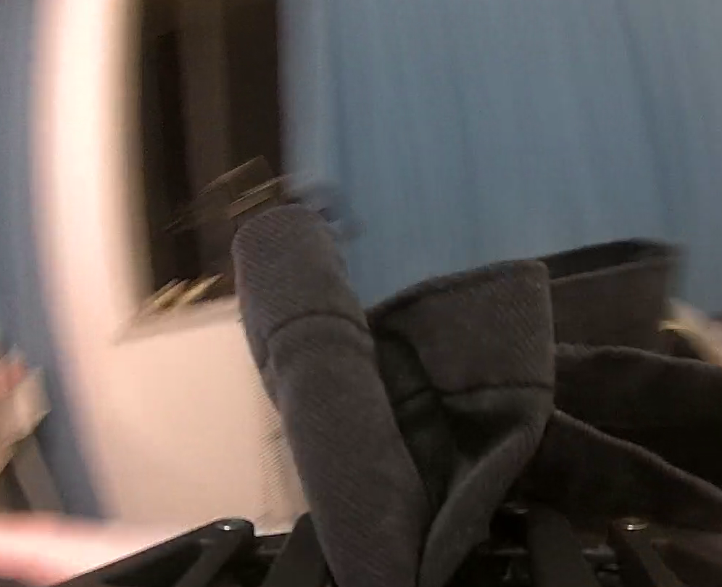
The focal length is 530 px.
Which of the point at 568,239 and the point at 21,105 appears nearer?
the point at 568,239

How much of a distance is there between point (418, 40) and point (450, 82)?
151 millimetres

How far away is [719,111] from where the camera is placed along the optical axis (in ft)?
4.062

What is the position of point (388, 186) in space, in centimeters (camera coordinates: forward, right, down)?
(139.0, 6.8, -27.9)

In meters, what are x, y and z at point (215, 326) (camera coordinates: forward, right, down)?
(1.551, -0.427, 0.090)

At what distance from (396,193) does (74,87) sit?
124.3 centimetres

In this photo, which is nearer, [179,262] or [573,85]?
[573,85]

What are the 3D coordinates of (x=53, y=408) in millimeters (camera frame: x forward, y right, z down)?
(1584, -1048, 349)

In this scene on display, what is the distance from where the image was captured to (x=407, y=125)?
1376mm

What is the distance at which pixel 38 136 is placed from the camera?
64.02 inches

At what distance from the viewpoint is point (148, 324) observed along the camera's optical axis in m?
1.600

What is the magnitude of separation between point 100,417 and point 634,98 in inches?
74.96

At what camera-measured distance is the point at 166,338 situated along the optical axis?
1586 mm

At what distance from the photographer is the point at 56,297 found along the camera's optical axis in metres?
1.660

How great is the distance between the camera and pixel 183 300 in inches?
64.94

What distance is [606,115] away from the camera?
129.5 centimetres

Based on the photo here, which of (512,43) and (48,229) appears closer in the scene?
(512,43)

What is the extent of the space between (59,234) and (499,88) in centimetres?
146.4

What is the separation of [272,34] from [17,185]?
3.283ft

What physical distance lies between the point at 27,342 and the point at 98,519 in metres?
0.656

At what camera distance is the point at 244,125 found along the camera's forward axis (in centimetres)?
162.4
